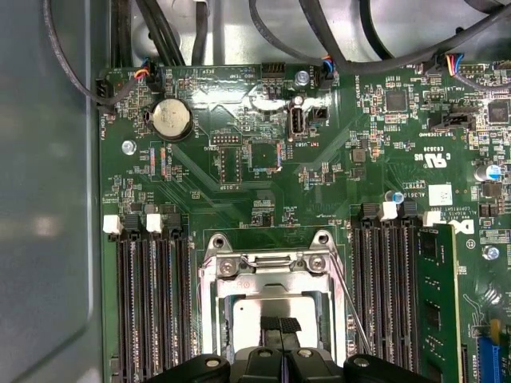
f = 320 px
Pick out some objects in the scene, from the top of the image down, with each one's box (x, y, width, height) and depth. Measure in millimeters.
- black cable: [299, 0, 212, 74]; 167 mm
- black cable: [359, 0, 35, 60]; 179 mm
- black cable: [145, 0, 40, 66]; 180 mm
- black cable: [136, 0, 37, 66]; 181 mm
- black cable: [117, 0, 16, 67]; 185 mm
- black cable: [191, 2, 17, 63]; 185 mm
- green motherboard: [100, 63, 411, 320]; 173 mm
- silver screw: [295, 70, 15, 16]; 171 mm
- silver screw: [121, 140, 16, 16]; 167 mm
- black memory slot: [151, 238, 23, 133]; 164 mm
- black memory slot: [116, 239, 18, 143]; 163 mm
- silver screw: [483, 246, 17, 14]; 171 mm
- silver screw: [309, 255, 17, 16]; 164 mm
- silver screw: [220, 259, 16, 18]; 163 mm
- silver screw: [298, 349, 14, 8]; 108 mm
- silver screw: [354, 357, 15, 11]; 96 mm
- silver screw: [206, 359, 14, 9]; 98 mm

